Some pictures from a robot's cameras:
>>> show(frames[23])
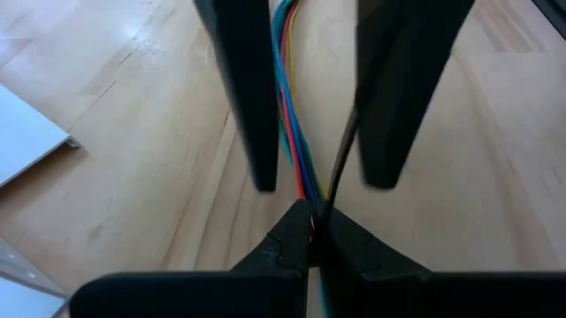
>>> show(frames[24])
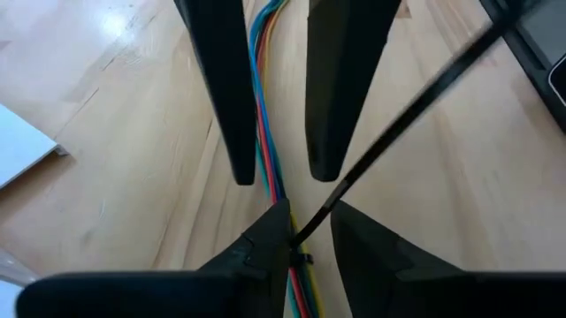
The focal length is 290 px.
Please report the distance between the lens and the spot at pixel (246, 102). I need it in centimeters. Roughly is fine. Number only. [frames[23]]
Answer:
6
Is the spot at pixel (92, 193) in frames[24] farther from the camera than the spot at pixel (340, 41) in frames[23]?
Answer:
no
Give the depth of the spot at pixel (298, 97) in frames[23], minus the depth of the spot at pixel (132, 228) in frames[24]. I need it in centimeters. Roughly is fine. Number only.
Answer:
3
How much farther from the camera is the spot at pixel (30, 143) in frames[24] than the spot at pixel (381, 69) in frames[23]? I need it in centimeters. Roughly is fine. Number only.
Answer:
9
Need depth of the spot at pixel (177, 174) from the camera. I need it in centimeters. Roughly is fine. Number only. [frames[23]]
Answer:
14
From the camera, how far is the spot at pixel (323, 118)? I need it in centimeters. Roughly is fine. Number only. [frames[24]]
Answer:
7
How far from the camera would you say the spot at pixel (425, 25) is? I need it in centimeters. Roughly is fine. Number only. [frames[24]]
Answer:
23
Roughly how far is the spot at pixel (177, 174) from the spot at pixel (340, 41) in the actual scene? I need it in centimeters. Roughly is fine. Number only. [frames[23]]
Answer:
14
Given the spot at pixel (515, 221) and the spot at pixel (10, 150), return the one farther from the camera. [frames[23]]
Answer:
spot at pixel (10, 150)
